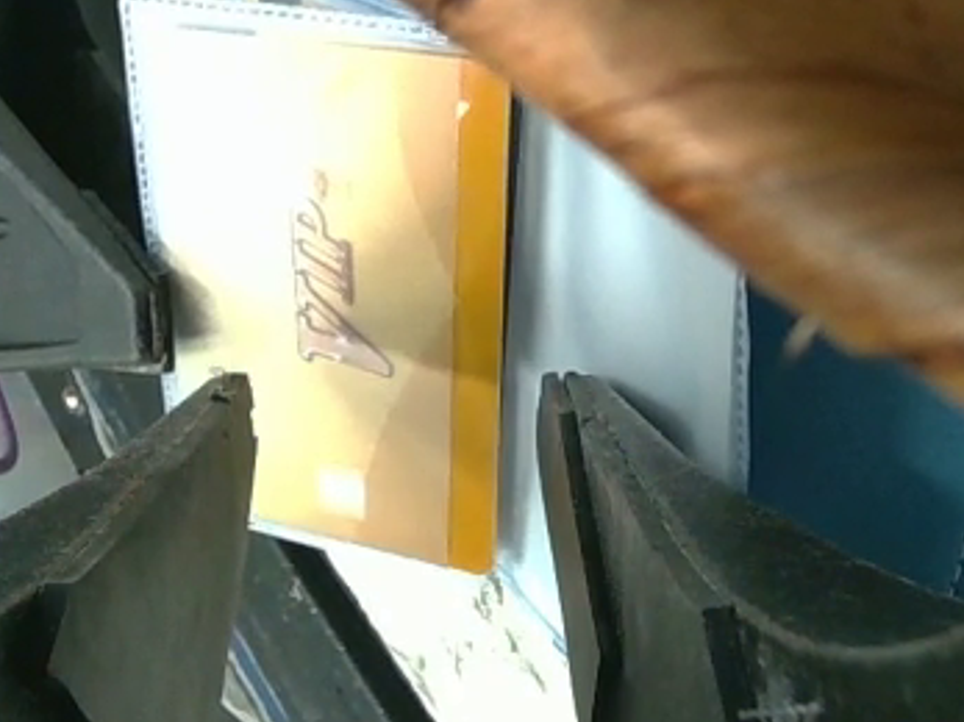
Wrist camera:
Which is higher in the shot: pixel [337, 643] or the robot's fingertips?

The robot's fingertips.

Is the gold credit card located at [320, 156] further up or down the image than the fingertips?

Up.

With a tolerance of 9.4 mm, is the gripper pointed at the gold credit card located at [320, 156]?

No.

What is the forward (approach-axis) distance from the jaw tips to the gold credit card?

32 mm.

